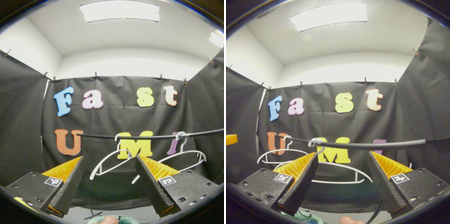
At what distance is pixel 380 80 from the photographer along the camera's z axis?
1105 millimetres

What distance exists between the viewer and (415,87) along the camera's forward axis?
0.60 m

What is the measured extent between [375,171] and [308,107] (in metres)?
0.94

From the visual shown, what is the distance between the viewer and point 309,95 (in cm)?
100.9

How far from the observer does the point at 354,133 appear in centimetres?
84.4

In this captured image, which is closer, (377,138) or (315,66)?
(377,138)

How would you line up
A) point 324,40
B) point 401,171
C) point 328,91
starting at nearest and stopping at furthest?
point 401,171 → point 328,91 → point 324,40

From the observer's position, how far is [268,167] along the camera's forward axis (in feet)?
2.25

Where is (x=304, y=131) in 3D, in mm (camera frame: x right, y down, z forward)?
(-316, 205, 881)

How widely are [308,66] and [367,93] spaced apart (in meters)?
1.48

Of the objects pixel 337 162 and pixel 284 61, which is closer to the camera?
pixel 337 162

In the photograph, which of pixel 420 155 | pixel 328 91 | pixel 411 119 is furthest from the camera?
pixel 328 91

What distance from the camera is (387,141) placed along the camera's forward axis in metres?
0.80

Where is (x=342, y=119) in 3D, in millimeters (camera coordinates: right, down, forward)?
(41, 79, 905)

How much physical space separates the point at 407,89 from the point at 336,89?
28.75 inches

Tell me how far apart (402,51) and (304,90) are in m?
2.51

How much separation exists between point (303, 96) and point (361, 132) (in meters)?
0.71

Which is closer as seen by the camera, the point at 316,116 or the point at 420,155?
the point at 420,155

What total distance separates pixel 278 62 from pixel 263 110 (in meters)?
1.73

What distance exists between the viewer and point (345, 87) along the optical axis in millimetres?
1073

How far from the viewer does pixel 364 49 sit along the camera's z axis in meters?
1.84

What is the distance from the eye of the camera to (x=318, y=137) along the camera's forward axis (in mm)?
882

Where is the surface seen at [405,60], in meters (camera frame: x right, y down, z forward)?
(1.569, -1.399, 1.627)
